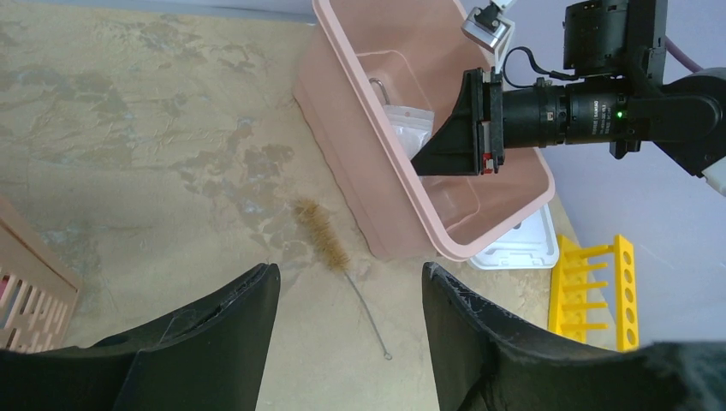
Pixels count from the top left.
Am I, at my fingertips, closer than 20 centimetres to the pink bin @ (396, 42)? Return a boolean.
False
How far laterally do the gripper fingers have to travel to be aligned with the brush @ (308, 211) (cm)?
6.0 centimetres to the left.
How far forward along the tool axis does the brush @ (308, 211) sit relative to the gripper's fingertips (cm)?
About 19.7 centimetres.
